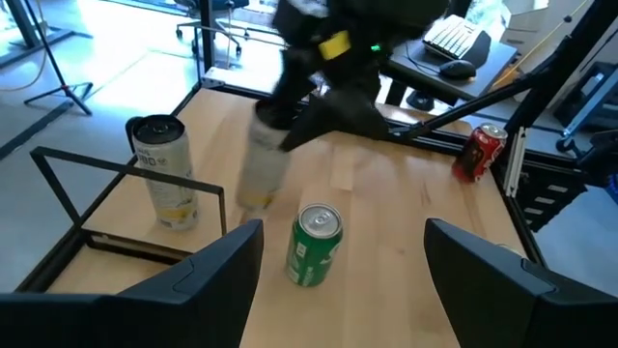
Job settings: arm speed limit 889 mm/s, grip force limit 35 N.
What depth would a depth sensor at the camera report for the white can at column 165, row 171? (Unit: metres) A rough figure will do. 0.34 m.
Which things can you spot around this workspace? Cans, wooden tabletop, black metal frame, robot gripper, keyboard, mouse, chair.
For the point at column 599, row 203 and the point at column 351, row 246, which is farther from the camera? The point at column 599, row 203.
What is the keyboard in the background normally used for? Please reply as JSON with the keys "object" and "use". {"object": "keyboard", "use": "typing text and commands into a computer"}
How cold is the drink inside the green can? The photo can't show how cold the drink is, so I can't tell.
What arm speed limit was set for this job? The arm speed limit for this job is 889 mm/s.
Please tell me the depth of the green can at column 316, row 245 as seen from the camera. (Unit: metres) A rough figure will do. 0.37 m.
